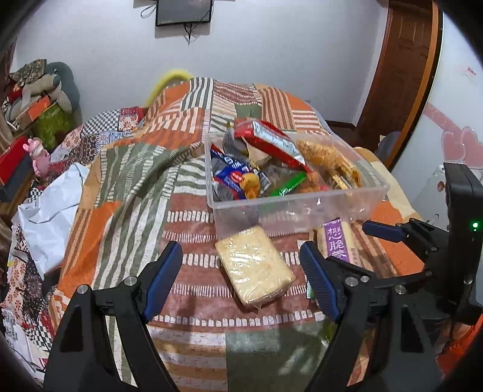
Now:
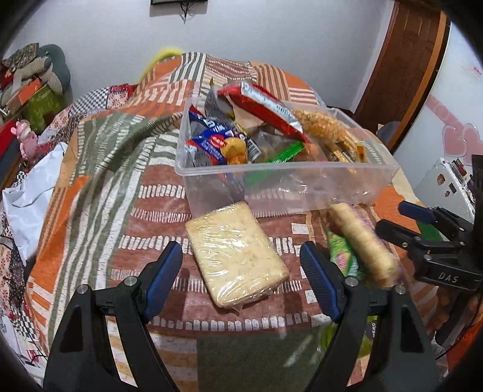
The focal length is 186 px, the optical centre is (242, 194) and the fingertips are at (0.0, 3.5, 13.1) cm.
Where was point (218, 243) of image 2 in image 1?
[242, 258]
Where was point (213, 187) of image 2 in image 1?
[234, 214]
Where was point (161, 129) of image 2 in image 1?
[181, 159]
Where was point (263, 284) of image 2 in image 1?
[277, 287]
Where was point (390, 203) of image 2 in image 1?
[385, 217]
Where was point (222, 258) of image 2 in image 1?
[245, 269]
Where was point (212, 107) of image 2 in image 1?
[230, 146]
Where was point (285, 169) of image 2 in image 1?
[291, 200]
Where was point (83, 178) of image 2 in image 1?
[112, 203]
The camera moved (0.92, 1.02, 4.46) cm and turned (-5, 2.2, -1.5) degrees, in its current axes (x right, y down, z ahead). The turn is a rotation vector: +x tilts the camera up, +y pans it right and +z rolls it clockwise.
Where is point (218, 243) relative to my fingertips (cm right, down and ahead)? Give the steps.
Same point in image 1: (242, 258)
Lens distortion: small
Without the rotation = (242, 258) rotated by (5, -2.2, 1.5) degrees = (234, 240)
Shift in x = 234 - 218 = 16 px
Pixels from centre = 234 - 242 = -8 px
Depth = (focal length × move right - pixels from centre × move ahead) / shift = (186 × 0.92 - (-8) × 4.46) / 16 = (171.12 - (-35.68)) / 16 = 206.8 / 16 = 12.9 cm
Right of the camera = (x - centre x) × depth / focal length = (218 - 242) × 12.9 / 186 = -1.7 cm
Down from the camera = (y - centre y) × depth / focal length = (243 - 194) × 12.9 / 186 = 3.4 cm
From the fingertips = (right, down, depth) - fingertips = (-1.7, 3.4, 12.9) - (0.0, 3.5, 13.1) = (-1.7, -0.1, -0.2) cm
Would closing now pinch that exact spot? yes
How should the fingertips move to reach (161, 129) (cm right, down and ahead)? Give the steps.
Same point in image 1: (181, 159)
Lens distortion: too large to triangulate
Estimated depth ≈ 26.3 cm
Right of the camera ≈ -12.7 cm
Down from the camera ≈ -10.3 cm
From the fingertips = (right, down, depth) - fingertips = (-12.7, -10.3, 26.3) - (0.0, 3.5, 13.1) = (-12.7, -13.8, 13.2) cm
Would closing now pinch that exact spot? no
